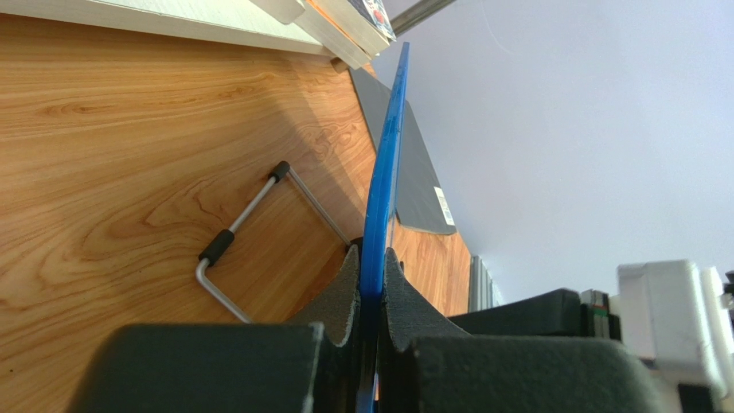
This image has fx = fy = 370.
(1) Nearer to camera: the point at (x=186, y=245), or the point at (x=567, y=174)?
(A) the point at (x=186, y=245)
(B) the point at (x=567, y=174)
Solution: A
(2) The point at (x=440, y=252) or the point at (x=256, y=123): which one is farther away from the camera?
(A) the point at (x=440, y=252)
(B) the point at (x=256, y=123)
Solution: A
(3) depth of the point at (x=84, y=232)
(A) 81 centimetres
(B) 29 centimetres
(C) 48 centimetres
(D) 17 centimetres
Solution: D
(4) How much distance separates the camera from the point at (x=77, y=92)?
(A) 42 centimetres
(B) 20 centimetres
(C) 90 centimetres
(D) 191 centimetres
Solution: B
(5) Tell me the distance from the camera to the point at (x=49, y=252).
(A) 16 centimetres
(B) 34 centimetres
Solution: A
